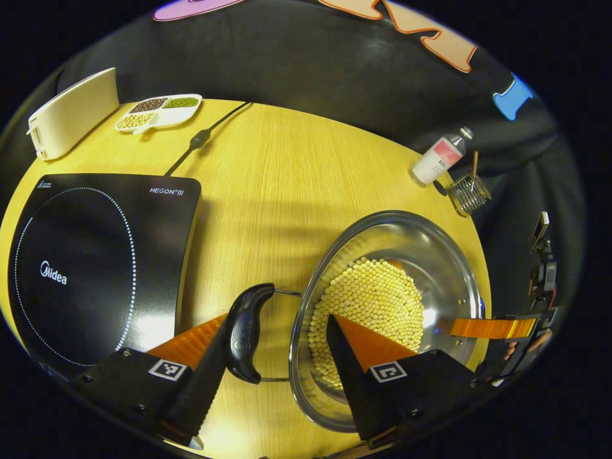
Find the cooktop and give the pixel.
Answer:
(97, 254)

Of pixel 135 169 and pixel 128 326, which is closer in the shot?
pixel 128 326

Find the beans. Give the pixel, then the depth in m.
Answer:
(371, 299), 0.193 m

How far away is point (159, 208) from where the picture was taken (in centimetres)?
13.4

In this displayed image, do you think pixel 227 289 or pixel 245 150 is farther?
pixel 245 150

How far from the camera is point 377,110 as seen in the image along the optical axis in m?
0.375

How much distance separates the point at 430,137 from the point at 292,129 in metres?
0.384

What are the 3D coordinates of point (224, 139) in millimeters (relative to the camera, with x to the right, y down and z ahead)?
(-121, -158, 265)

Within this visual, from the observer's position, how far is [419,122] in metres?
0.385

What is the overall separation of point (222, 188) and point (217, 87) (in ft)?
1.014

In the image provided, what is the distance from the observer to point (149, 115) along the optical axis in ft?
0.755

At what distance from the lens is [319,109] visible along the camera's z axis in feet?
1.263

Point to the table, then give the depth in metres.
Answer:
[283,173], 0.266 metres

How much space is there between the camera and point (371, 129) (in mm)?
435

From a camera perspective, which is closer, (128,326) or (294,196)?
(128,326)

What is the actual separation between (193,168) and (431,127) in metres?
0.545

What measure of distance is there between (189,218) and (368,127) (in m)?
0.470

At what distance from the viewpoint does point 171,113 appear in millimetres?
249

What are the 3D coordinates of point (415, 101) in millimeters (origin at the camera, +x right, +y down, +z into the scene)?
(263, -331, 327)

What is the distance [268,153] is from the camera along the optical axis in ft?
0.910
